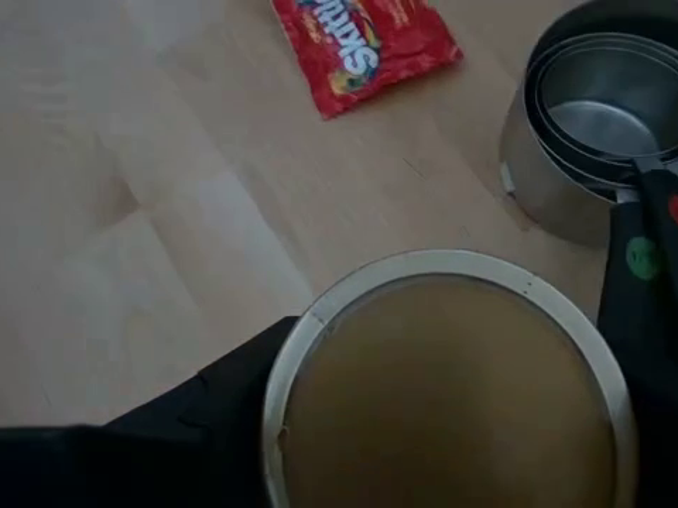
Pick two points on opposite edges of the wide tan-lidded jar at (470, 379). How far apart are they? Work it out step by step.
Actual size: about 5.8 cm
Edges: (270, 379), (622, 379)
Apparent size = 622 - 270 = 352 px
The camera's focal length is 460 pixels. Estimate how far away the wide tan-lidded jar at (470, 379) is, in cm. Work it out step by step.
Distance = focal length * actual size / apparent size = 460 * 5.8 / 352 = 7.6 cm
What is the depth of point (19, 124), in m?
0.223
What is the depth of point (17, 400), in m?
0.191
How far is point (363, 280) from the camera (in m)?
0.081
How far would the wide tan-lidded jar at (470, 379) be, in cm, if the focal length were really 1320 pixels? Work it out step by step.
Distance = focal length * actual size / apparent size = 1320 * 5.8 / 352 = 21.8 cm
